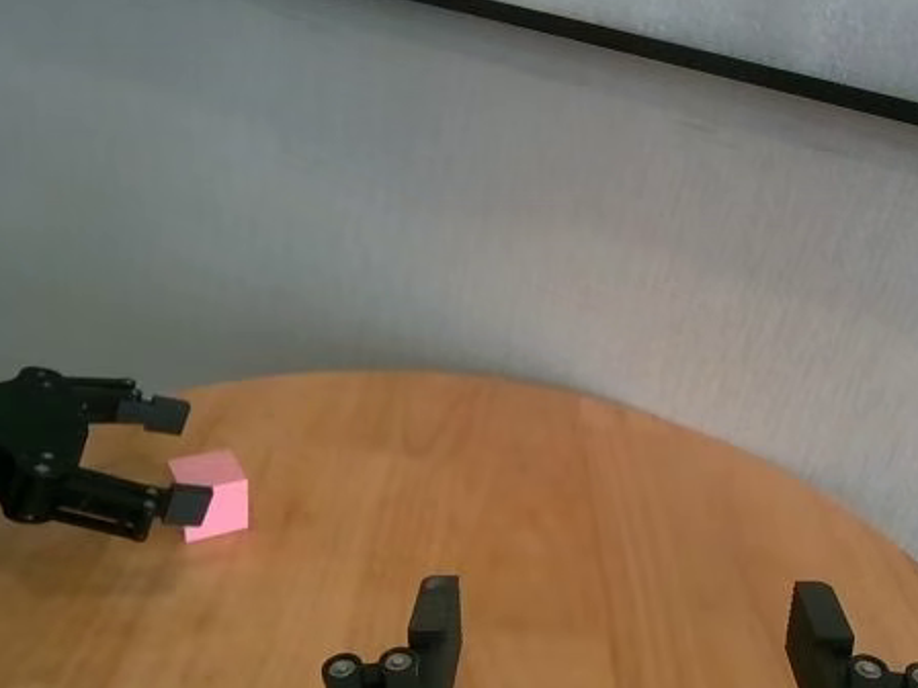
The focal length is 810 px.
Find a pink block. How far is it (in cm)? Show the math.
Position in the image: (216, 471)
Endpoints: (204, 452), (221, 533)
Size in pixels = sqrt((221 - 204)^2 + (533 - 452)^2) = 83 px
True size ≈ 4.1 cm
Depth = focal length * true size / size in pixels = 810 * 4.1 / 83 = 40.0 cm
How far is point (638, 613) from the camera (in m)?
0.409
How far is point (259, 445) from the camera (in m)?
0.475
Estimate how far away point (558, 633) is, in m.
0.387
